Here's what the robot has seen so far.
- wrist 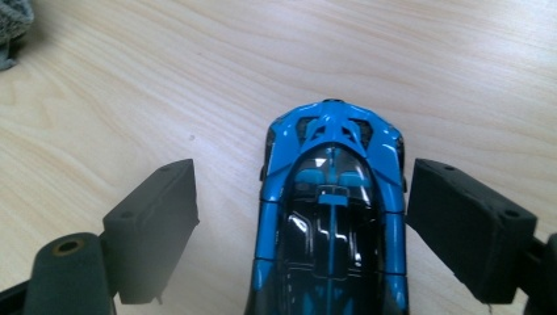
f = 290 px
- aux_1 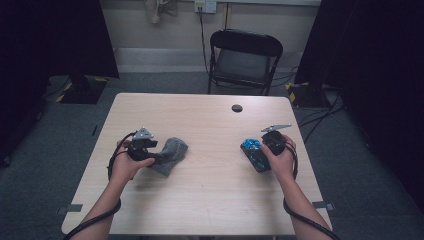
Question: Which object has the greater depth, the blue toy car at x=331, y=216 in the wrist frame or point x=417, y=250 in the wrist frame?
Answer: point x=417, y=250 in the wrist frame

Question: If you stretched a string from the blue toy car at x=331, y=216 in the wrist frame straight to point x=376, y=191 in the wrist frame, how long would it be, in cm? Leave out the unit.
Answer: 3.4

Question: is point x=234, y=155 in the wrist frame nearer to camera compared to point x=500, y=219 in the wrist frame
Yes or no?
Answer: No

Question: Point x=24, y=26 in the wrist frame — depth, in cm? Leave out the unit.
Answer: 20.7

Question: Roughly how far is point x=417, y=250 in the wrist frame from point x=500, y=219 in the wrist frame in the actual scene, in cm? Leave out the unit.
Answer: 8.1

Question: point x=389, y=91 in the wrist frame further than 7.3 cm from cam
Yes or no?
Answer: Yes

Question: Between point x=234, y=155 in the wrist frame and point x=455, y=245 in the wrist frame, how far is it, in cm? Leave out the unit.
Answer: 11.9

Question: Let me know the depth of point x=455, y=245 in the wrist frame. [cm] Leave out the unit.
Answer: 7.6

